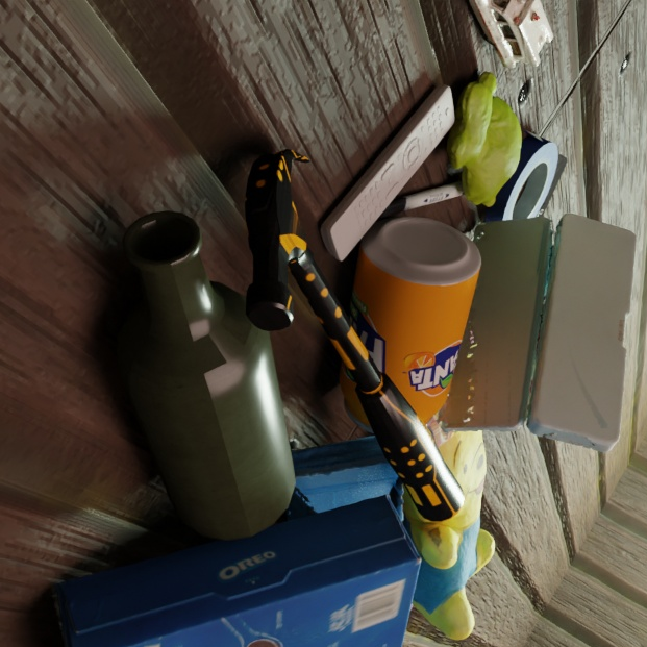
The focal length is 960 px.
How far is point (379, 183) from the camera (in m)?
0.590
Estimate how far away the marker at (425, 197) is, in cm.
67.4
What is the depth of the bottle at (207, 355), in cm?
47.0
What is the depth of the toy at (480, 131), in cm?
67.4
